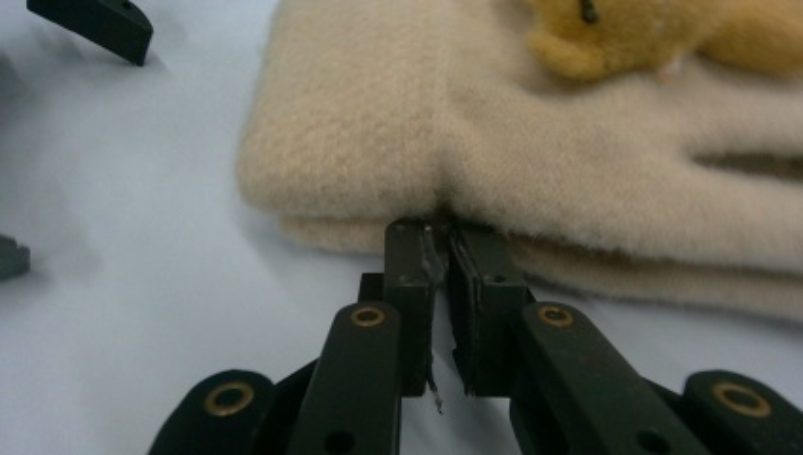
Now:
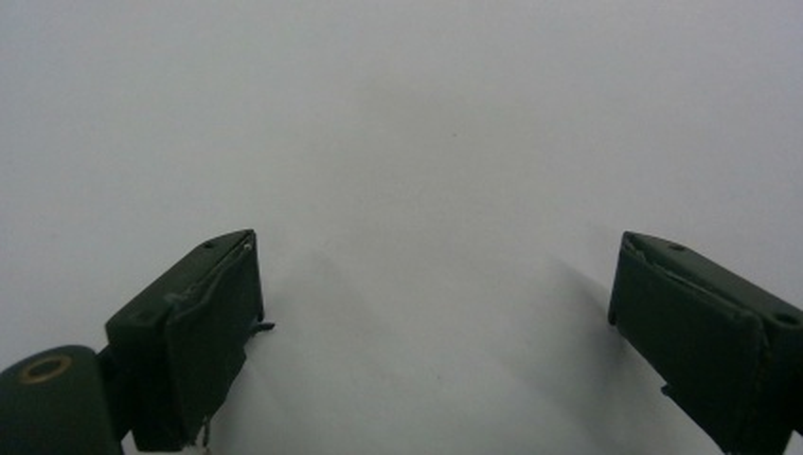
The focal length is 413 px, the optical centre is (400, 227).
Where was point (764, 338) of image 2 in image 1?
on the gripper
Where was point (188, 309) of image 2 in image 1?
on the gripper
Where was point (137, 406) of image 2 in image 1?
on the gripper
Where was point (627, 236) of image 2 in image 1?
on the gripper
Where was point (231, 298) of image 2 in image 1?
on the gripper
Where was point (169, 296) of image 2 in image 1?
on the gripper
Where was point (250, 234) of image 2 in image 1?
on the gripper
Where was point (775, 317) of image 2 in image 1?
on the gripper
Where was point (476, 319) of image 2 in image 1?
out of view
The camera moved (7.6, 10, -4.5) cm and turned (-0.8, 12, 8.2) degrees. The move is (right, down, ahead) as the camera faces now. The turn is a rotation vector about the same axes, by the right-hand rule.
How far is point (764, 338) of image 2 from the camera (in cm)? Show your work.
In image 1: it moves with the camera, so can't triangulate
Depth ≈ 5.5 cm
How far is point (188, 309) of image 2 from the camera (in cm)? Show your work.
In image 1: it moves with the camera, so can't triangulate
Depth ≈ 6.3 cm
